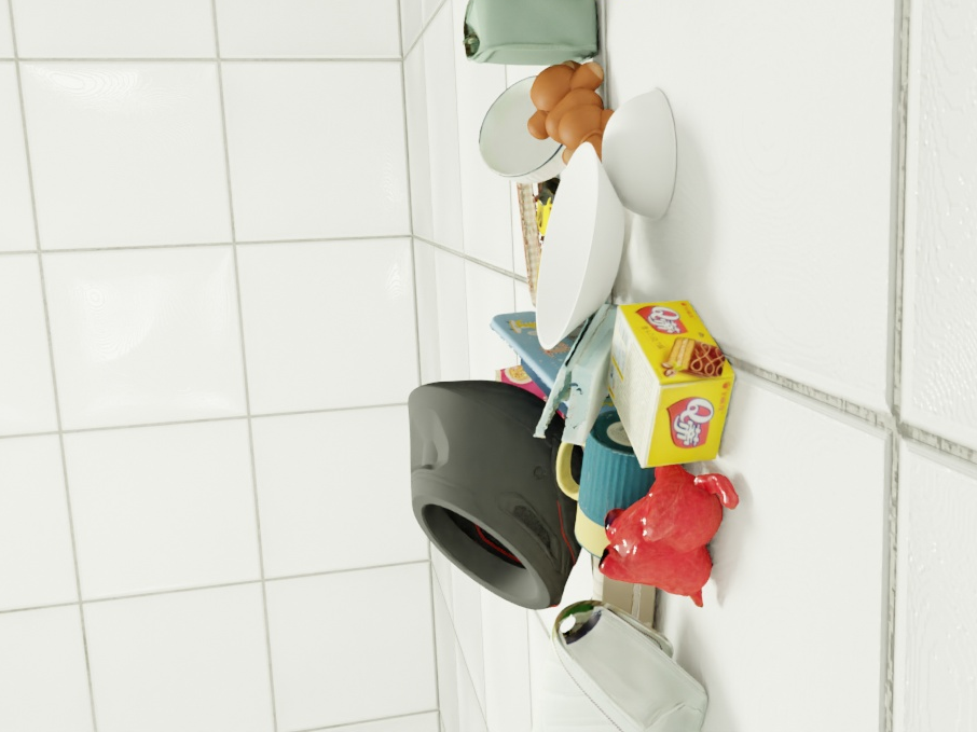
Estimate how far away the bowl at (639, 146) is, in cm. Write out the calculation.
Opposite edges: (653, 89), (652, 218)
Physical span ≈ 10.9 cm
Span in the image = √((653 − 652)² + (218 − 89)²) = 129 px
Focal length ≈ 990 px
Distance = focal length × physical span / span in the image = 990 × 10.9 / 129 = 83.7 cm
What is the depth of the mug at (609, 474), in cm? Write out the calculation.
Opposite edges: (609, 407), (597, 560)
Physical span ≈ 13.2 cm
Span in the image = √((609 − 597)² + (560 − 407)²) = 153 px
Distance = focal length × physical span / span in the image = 990 × 13.2 / 153 = 85.4 cm
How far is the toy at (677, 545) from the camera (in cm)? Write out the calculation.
Opposite edges: (680, 465), (642, 585)
Physical span ≈ 9.6 cm
Span in the image = √((680 − 642)² + (585 − 465)²) = 126 px
Distance = focal length × physical span / span in the image = 990 × 9.6 / 126 = 75.4 cm
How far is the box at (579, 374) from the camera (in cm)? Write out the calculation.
Opposite edges: (603, 304), (544, 437)
Physical span ≈ 12.5 cm
Span in the image = √((603 − 544)² + (437 − 304)²) = 145 px
Distance = focal length × physical span / span in the image = 990 × 12.5 / 145 = 85.3 cm
